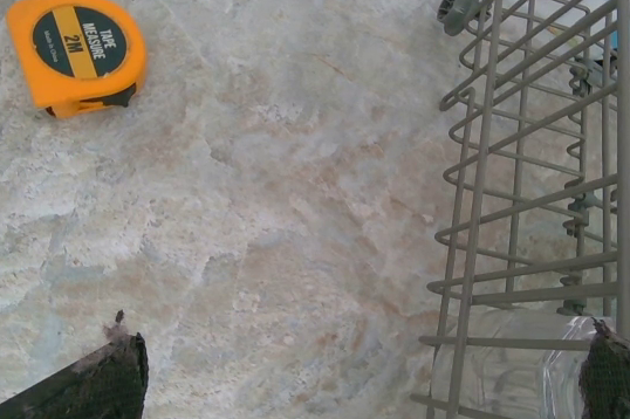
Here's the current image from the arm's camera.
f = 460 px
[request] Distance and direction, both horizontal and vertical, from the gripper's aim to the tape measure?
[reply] Left 0.143 m, then up 0.039 m
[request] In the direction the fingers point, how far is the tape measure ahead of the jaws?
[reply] Around 0.168 m
